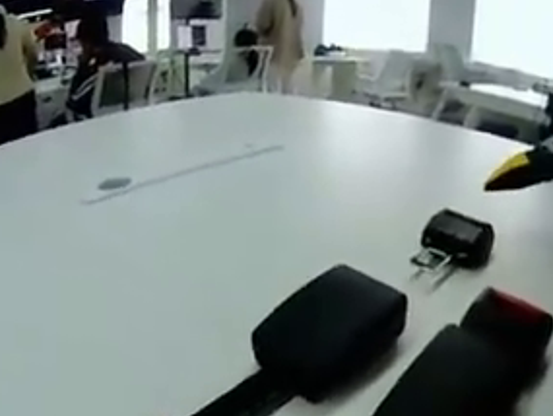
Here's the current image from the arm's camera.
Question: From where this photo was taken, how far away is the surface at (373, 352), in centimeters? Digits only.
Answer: 19.4

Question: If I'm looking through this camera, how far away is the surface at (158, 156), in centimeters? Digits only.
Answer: 55.0

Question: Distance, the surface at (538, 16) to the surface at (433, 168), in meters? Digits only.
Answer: 3.667

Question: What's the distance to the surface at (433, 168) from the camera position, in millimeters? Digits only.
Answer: 494

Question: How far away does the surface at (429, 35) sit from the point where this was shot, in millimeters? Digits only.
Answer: 3752

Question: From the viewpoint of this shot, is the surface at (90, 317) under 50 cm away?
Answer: yes

